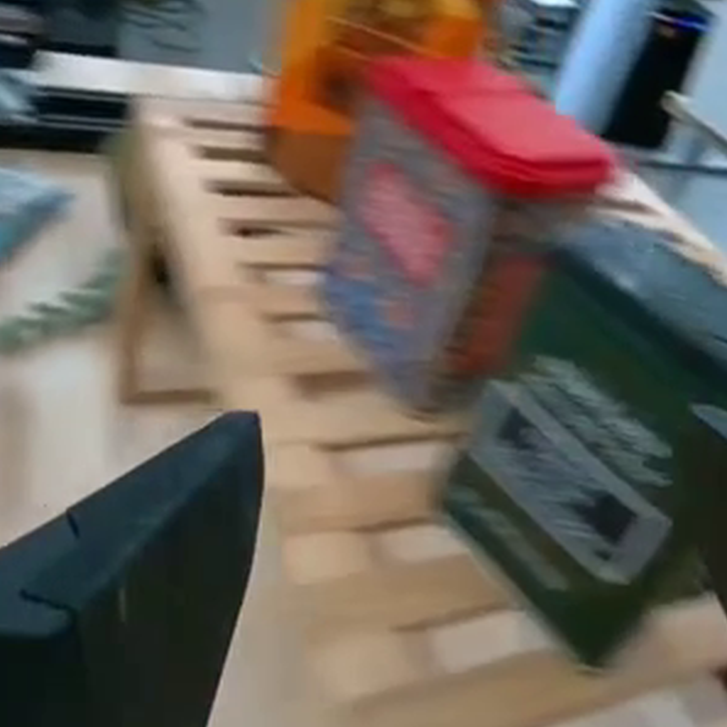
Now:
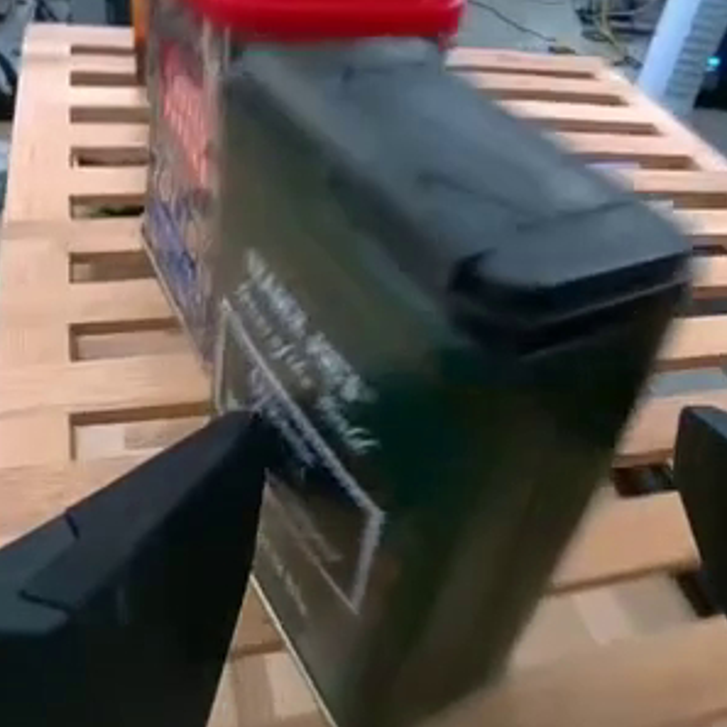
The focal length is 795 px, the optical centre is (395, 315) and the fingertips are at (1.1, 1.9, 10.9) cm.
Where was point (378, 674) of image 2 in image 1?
[614, 620]
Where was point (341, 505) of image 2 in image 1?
[620, 516]
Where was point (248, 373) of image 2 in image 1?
[519, 429]
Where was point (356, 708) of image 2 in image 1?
[595, 644]
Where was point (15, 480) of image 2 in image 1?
[317, 495]
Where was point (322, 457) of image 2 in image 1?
[608, 485]
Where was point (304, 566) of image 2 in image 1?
[561, 554]
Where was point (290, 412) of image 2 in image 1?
[568, 456]
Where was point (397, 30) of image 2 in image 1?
[588, 188]
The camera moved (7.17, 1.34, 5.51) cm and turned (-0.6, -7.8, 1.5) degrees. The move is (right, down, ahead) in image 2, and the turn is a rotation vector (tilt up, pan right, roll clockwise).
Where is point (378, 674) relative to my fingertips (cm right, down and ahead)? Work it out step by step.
Match in image 1: (614, 620)
Lens distortion: small
With the camera's turn undone = (614, 620) rotated by (0.6, 7.8, -1.5) degrees = (743, 618)
Shift in x = 743 - 378 = 365 px
Pixels from centre = 743 - 395 = 348 px
Depth = (focal length * move right - pixels from centre * move ahead) / shift = (795 * 7.17 - 348 * 5.51) / 365 = (5700.15 - 1917.48) / 365 = 3782.67 / 365 = 10.4 cm
Right of the camera = (x - centre x) * depth / focal length = (378 - 395) * 10.4 / 795 = -0.2 cm
Down from the camera = (y - centre y) * depth / focal length = (674 - 315) * 10.4 / 795 = 4.7 cm
Offset = (right, down, depth) - fingertips = (-0.2, 4.7, 10.4) - (1.1, 1.9, 10.9) = (-1.3, 2.8, -0.5) cm
Between the fingers? no
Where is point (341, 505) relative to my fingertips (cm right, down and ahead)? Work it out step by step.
Match in image 1: (620, 516)
Lens distortion: small
With the camera's turn undone = (620, 516) rotated by (0.6, 7.8, -1.5) degrees = (747, 509)
Shift in x = 747 - 341 = 406 px
Pixels from centre = 747 - 395 = 352 px
Depth = (focal length * move right - pixels from centre * move ahead) / shift = (795 * 7.17 - 352 * 5.51) / 406 = (5700.15 - 1939.52) / 406 = 3760.63 / 406 = 9.3 cm
Right of the camera = (x - centre x) * depth / focal length = (341 - 395) * 9.3 / 795 = -0.6 cm
Down from the camera = (y - centre y) * depth / focal length = (505 - 315) * 9.3 / 795 = 2.2 cm
Offset = (right, down, depth) - fingertips = (-0.6, 2.2, 9.3) - (1.1, 1.9, 10.9) = (-1.7, 0.3, -1.6) cm
Between the fingers? yes
